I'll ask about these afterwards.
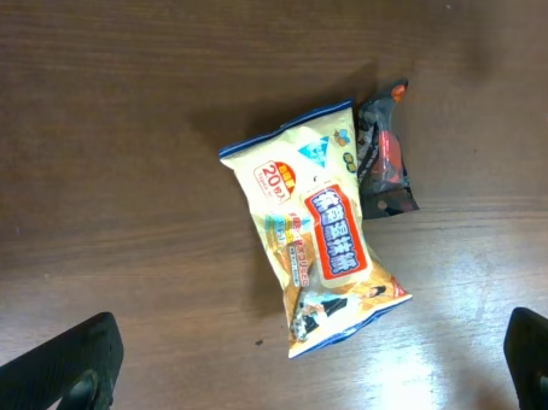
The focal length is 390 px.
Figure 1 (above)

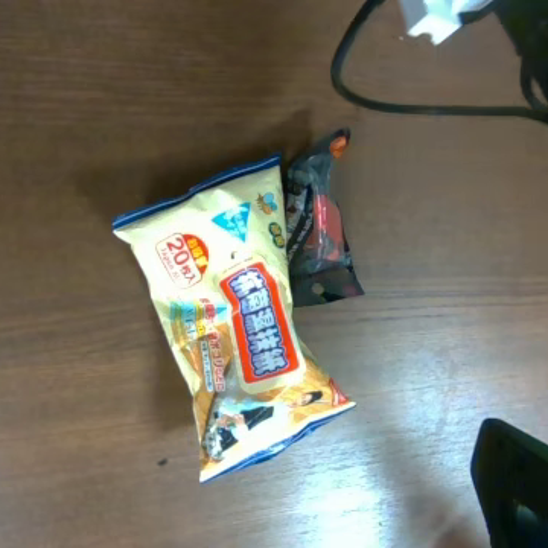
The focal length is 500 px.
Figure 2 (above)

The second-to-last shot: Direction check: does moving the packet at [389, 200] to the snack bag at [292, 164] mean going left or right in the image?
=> Left.
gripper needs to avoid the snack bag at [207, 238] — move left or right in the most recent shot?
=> Right.
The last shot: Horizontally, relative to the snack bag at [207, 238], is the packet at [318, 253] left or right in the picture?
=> Right.
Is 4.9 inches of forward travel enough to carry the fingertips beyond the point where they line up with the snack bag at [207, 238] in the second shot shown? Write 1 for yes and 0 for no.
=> 0
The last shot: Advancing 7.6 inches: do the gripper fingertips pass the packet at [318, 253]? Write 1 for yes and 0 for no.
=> 0
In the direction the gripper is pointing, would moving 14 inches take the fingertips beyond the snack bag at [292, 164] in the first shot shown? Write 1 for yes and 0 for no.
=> 1
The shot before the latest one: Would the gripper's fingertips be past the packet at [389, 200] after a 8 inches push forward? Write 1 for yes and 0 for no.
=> 0
